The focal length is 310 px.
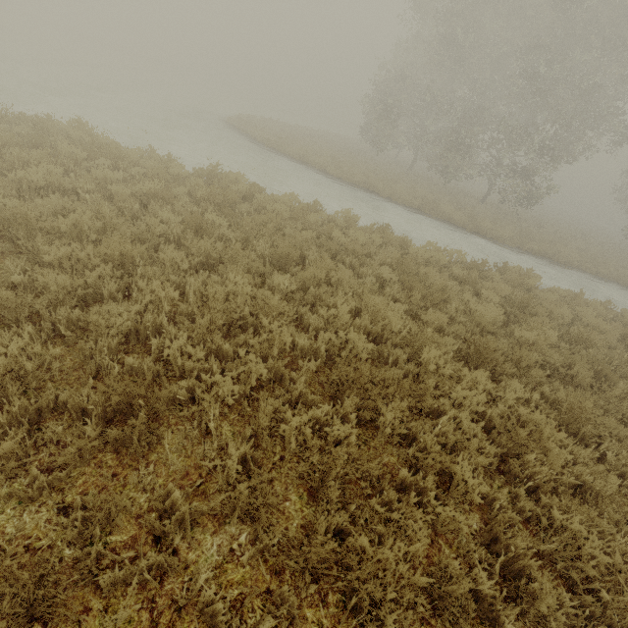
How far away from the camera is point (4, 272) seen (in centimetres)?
418

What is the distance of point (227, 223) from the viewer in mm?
7016

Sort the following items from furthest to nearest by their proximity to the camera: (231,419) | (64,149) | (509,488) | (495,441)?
(64,149), (495,441), (509,488), (231,419)

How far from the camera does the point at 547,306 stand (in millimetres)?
8844

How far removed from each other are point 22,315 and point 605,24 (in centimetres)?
2850

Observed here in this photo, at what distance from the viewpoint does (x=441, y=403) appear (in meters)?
4.45

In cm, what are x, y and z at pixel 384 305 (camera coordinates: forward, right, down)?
(561, 125, -15)

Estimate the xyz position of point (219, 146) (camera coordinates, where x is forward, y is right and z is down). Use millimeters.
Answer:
(16531, -4985, -8808)

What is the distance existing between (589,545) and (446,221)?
16.8 metres

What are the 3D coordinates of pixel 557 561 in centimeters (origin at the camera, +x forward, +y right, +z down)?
(323, 251, 255)

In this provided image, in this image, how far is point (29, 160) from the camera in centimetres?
659

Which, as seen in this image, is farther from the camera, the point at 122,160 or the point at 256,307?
the point at 122,160

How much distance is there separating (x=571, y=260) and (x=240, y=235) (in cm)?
1861

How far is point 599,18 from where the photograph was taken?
17.3m

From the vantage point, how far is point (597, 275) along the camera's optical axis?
679 inches

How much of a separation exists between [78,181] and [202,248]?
12.9 ft

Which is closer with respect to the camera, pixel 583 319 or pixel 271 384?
pixel 271 384

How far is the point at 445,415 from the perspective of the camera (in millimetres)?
4102

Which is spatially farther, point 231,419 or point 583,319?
point 583,319

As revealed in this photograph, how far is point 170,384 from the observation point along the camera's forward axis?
12.3 ft

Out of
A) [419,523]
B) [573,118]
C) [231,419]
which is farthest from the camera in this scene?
[573,118]

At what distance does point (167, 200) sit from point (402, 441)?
22.7 ft
